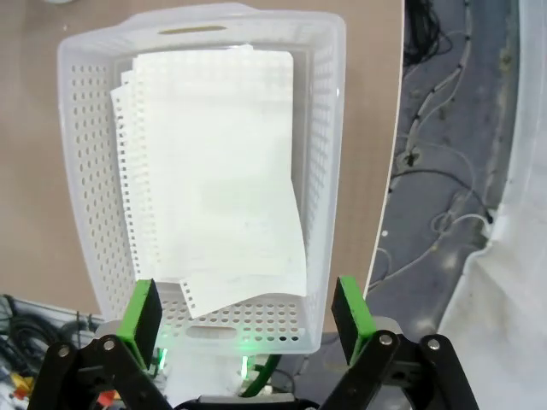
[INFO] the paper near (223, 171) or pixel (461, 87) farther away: pixel (461, 87)
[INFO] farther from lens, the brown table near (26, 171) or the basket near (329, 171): the brown table
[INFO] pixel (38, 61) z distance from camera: 23 cm
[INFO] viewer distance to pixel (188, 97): 26 cm
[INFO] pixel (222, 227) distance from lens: 30 cm
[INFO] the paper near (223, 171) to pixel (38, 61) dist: 25 cm
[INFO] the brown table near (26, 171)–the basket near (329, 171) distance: 34 cm
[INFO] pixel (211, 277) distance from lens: 32 cm
